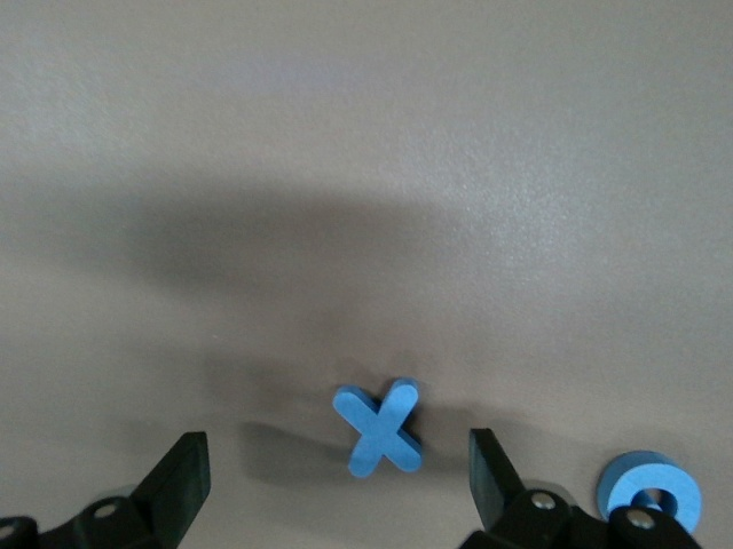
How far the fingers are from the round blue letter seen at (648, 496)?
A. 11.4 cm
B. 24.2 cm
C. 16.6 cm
A

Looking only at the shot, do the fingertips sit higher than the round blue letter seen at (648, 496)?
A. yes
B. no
A

